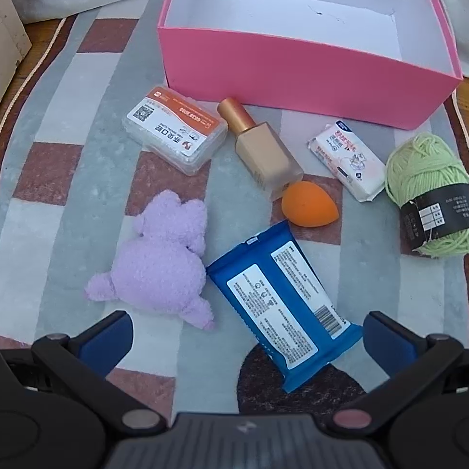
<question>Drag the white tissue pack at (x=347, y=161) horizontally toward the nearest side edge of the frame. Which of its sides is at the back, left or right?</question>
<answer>left</answer>
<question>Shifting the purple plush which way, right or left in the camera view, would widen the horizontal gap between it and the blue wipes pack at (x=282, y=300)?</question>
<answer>left</answer>
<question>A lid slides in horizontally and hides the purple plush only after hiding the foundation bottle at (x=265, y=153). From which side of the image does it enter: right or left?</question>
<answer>right</answer>
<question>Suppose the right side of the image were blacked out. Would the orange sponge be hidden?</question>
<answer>yes</answer>
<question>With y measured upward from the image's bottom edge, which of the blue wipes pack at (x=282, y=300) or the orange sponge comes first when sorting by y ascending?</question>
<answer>the blue wipes pack</answer>
